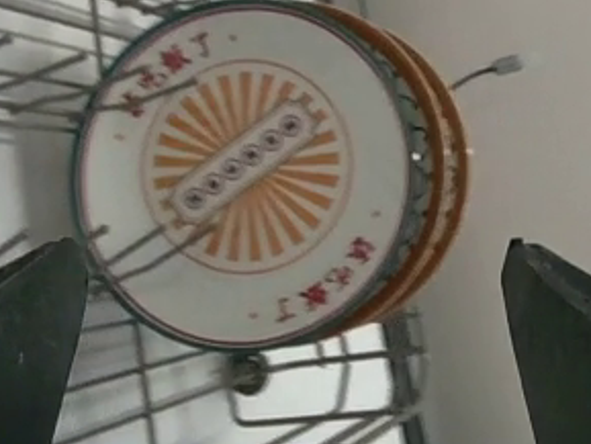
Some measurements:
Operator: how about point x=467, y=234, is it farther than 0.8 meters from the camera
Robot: Yes.
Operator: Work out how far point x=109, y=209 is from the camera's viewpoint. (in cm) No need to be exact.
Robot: 47
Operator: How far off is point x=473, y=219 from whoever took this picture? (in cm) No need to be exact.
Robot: 104
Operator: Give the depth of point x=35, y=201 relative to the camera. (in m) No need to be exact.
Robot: 0.46
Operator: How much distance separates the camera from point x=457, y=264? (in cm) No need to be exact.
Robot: 106
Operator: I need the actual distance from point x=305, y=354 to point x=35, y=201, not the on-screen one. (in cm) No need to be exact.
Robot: 32
